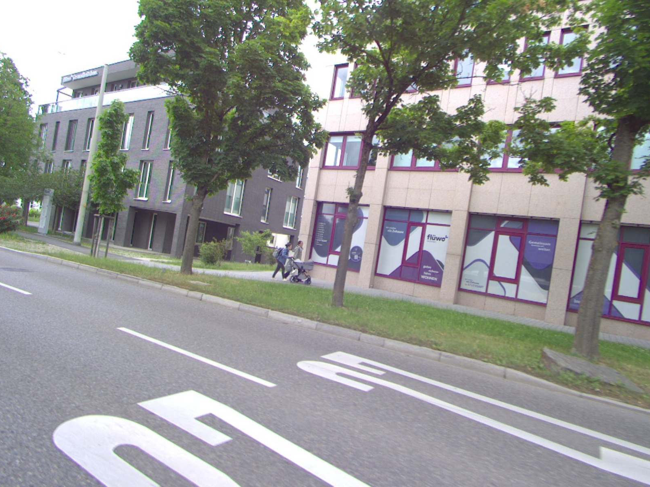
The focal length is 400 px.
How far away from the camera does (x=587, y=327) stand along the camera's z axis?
7.54m

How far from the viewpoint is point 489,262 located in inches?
598

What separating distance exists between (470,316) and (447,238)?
5.64 metres

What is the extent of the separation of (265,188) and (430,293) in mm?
18579

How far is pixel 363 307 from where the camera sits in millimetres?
10181

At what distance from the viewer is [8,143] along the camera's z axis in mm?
22537

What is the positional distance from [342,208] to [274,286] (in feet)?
26.4

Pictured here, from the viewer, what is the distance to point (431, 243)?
1658 cm

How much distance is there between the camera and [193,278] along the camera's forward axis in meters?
11.9

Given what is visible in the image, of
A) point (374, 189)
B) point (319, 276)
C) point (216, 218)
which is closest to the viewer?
point (374, 189)

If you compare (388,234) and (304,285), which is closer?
(304,285)

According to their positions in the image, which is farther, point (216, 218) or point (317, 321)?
point (216, 218)

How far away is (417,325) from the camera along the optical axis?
8.74m

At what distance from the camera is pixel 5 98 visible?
72.8 feet

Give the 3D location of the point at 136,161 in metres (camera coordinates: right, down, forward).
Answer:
(-13.65, -5.68, 29.42)

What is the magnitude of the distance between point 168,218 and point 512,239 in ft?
75.9

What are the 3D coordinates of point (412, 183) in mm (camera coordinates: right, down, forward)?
(3748, -2449, 17043)

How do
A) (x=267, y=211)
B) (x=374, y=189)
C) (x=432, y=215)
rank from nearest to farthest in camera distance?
(x=432, y=215) < (x=374, y=189) < (x=267, y=211)

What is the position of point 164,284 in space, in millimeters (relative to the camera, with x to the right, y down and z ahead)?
(-4176, 1024, 10495)

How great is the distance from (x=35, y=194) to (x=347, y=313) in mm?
27087

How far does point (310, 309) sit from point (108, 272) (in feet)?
21.6

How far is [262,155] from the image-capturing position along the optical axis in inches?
512
